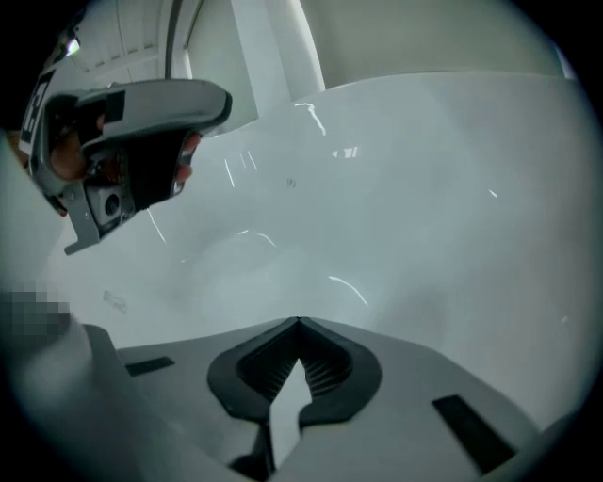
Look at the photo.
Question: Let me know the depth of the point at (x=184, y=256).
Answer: around 48.8 centimetres

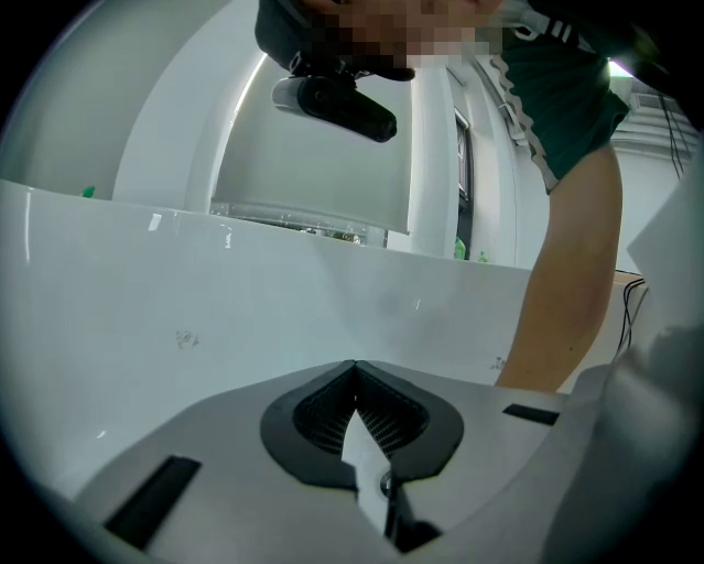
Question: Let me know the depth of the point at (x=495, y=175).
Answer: around 90.3 centimetres

